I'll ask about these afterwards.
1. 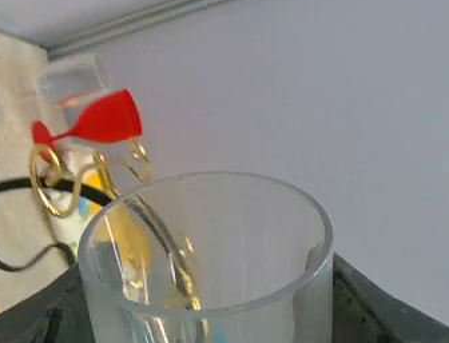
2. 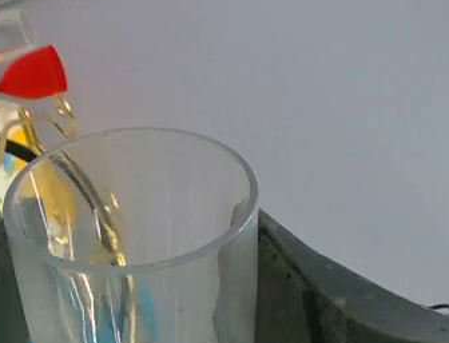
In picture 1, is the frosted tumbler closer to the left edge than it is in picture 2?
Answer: No.
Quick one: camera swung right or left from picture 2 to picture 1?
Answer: Left.
